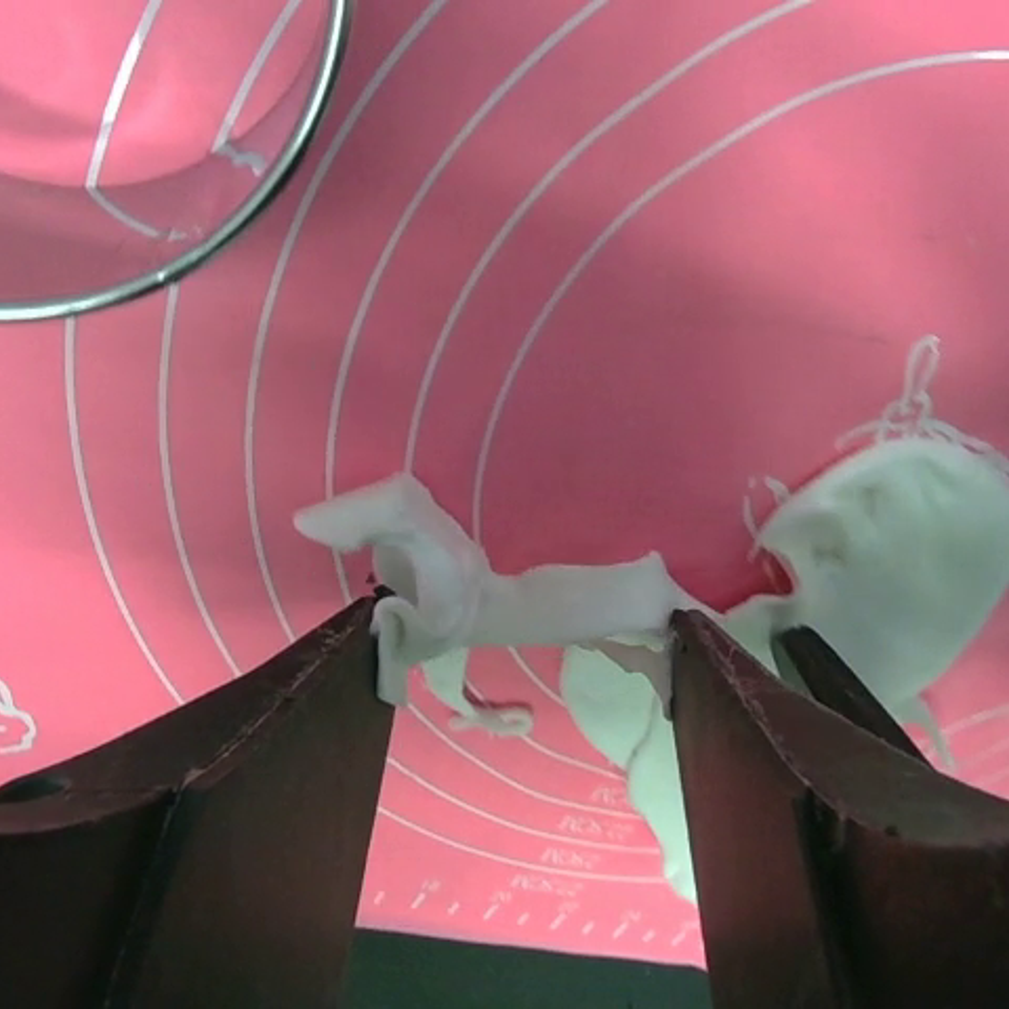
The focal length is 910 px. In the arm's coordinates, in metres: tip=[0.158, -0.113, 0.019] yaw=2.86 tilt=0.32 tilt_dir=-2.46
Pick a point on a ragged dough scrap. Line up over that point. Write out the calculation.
Ragged dough scrap: pixel (410, 537)
Going straight down, the gripper lands at: (527, 599)
Error right in the image ≈ -0.018 m
Error up in the image ≈ 0.016 m
Image right, in the arm's axes = (cos(yaw), sin(yaw)) = (cos(2.86), sin(2.86)) = (-0.961, 0.278)
Image up, in the arm's axes = (-sin(yaw), cos(yaw)) = (-0.278, -0.961)
Move = error right × image right + error up × image up = -0.018 × (-0.961, 0.278) + 0.016 × (-0.278, -0.961) = (0.013, -0.020) m
New position = tip + move = (0.158, -0.113) + (0.013, -0.020) = (0.171, -0.133) m
Distance to move = √(0.013² + (-0.020)²) = 0.024 m
Already lined up (within 0.02 m)? 0.024 ≥ 0.02, so no
